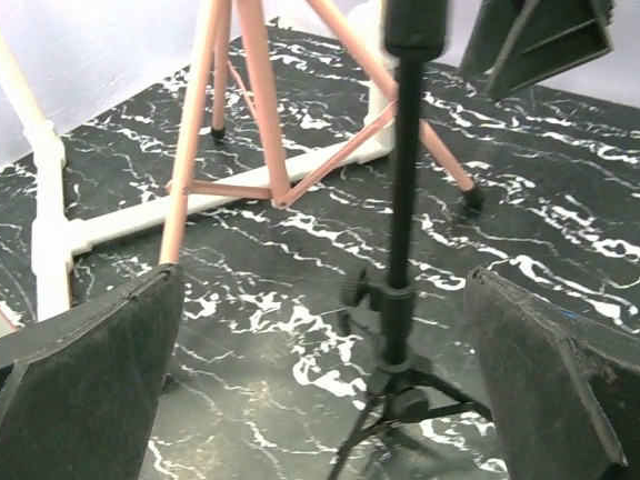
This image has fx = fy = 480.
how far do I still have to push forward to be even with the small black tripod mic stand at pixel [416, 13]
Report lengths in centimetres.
Close to 5.4 cm.
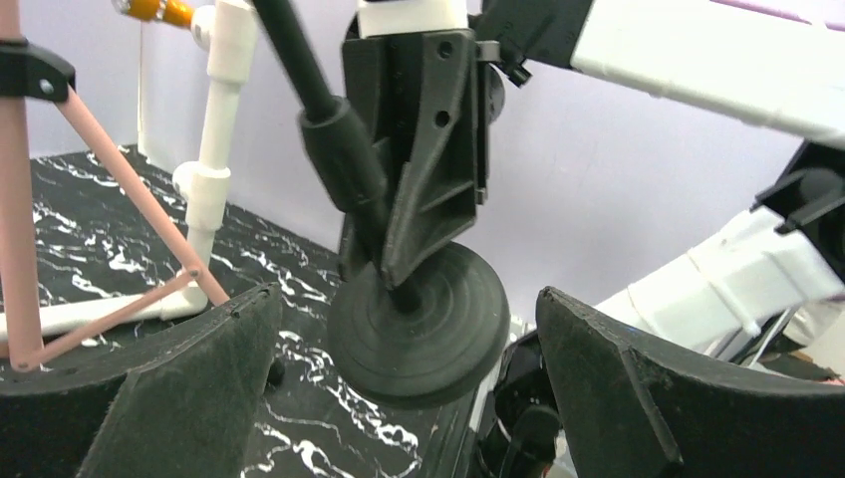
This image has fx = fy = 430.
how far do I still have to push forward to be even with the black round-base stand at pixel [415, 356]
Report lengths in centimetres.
Close to 1.7 cm.
